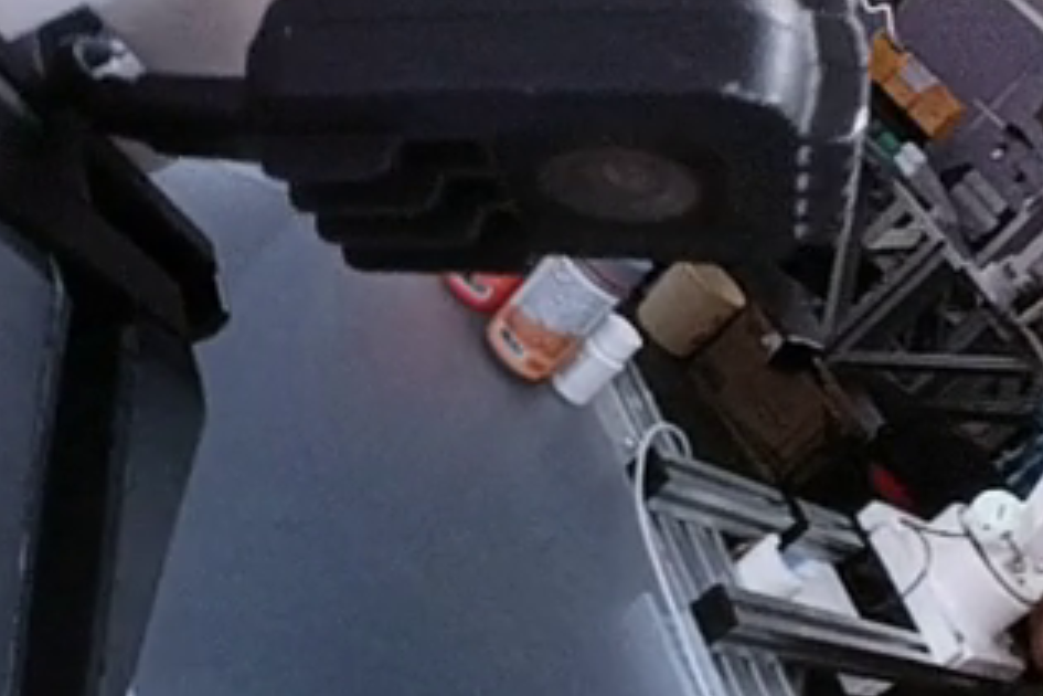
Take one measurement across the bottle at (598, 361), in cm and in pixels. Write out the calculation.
Actual size ≈ 6.5 cm
Edge pixels: (565, 399), (631, 325)
Apparent size = √((631 − 565)² + (399 − 325)²) = 99 px
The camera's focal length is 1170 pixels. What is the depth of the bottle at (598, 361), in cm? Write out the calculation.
Depth = focal length × actual size ÷ apparent size = 1170 × 6.5 ÷ 99 = 76.8 cm
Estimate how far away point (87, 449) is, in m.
0.12
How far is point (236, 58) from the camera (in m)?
0.11
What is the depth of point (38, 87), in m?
0.11
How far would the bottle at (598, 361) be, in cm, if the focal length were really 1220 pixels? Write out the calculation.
Depth = focal length × actual size ÷ apparent size = 1220 × 6.5 ÷ 99 = 80.1 cm
